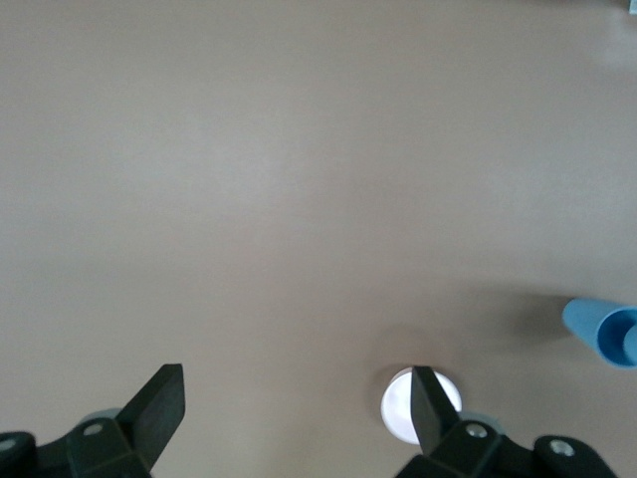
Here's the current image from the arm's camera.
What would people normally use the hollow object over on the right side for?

Drinking from

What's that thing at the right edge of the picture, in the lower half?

It's a blue cup.

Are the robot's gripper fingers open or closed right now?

The gripper is open, with a wide gap between its two fingers.

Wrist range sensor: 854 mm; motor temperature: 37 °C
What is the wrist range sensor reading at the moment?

The wrist range sensor reads 854 mm.

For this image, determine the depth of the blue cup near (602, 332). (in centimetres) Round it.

The camera is 51 centimetres from the blue cup near (602, 332).

